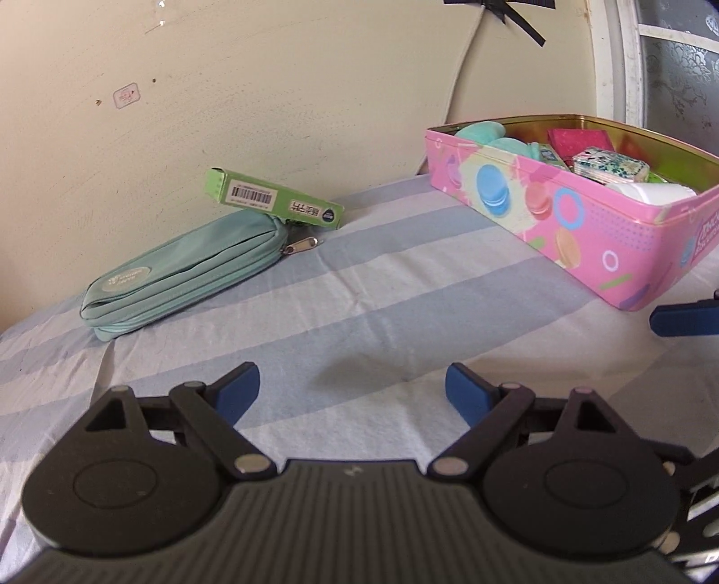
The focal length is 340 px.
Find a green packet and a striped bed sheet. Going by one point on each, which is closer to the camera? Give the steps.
Green packet: at (236, 189), depth ≈ 27.0 cm
Striped bed sheet: at (353, 329), depth ≈ 20.7 cm
Comparison: 20.7 < 27.0
Answer: striped bed sheet
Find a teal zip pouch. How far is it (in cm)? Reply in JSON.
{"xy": [228, 250], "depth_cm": 28.6}
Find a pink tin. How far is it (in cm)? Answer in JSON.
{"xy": [630, 250], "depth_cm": 14.2}
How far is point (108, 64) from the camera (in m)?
0.251
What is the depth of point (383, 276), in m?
0.247
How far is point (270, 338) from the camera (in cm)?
21.6
